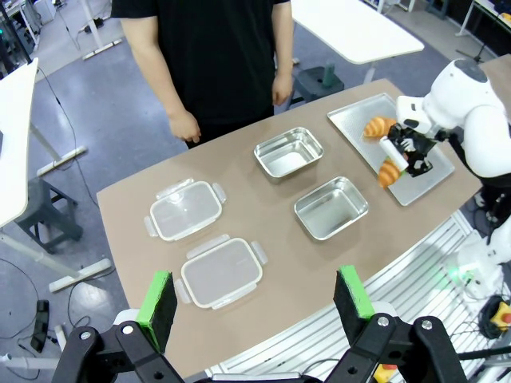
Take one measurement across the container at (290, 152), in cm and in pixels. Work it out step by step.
True span ≈ 11.7 cm
Edge pixels: (279, 135), (298, 169)
Span in the image = sqrt((298 - 279)^2 + (169 - 135)^2) = 39 px
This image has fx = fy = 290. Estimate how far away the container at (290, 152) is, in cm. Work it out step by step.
Depth = focal length * true span / span in the image = 290 * 11.7 / 39 = 87.0 cm
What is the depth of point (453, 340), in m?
0.709
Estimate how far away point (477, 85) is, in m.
0.365
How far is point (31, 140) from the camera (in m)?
2.132
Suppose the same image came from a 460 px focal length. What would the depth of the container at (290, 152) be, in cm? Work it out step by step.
Depth = focal length * true span / span in the image = 460 * 11.7 / 39 = 138.0 cm
